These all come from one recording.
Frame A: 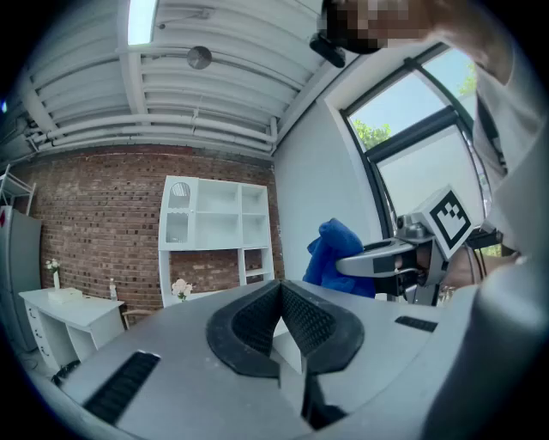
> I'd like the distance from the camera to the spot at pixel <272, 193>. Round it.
6 feet or so.
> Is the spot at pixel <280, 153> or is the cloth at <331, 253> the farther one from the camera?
The spot at pixel <280, 153>.
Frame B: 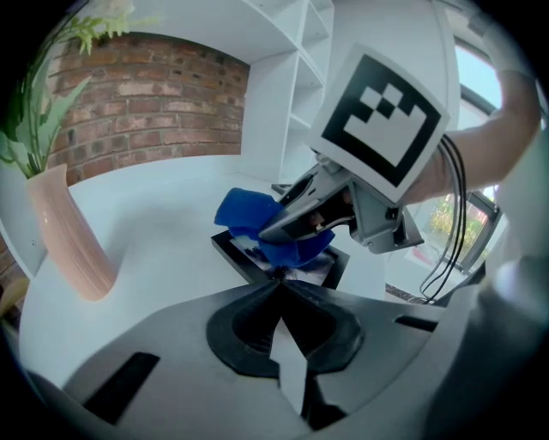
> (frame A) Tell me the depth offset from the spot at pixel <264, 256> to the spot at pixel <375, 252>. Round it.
About -4 feet.
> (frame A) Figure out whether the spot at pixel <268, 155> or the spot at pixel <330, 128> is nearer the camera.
Closer: the spot at pixel <330, 128>
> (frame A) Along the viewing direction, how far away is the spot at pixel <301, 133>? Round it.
I'd say 4 feet.
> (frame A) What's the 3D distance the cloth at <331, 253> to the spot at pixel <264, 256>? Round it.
4 feet or so.
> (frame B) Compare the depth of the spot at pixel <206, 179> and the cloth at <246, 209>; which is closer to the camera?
That's the cloth at <246, 209>.
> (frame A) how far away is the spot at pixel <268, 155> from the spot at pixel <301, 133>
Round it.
About 2 feet apart.
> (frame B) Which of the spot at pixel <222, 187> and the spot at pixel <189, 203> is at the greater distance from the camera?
the spot at pixel <222, 187>
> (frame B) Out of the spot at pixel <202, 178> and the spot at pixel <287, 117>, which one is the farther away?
The spot at pixel <202, 178> is farther.
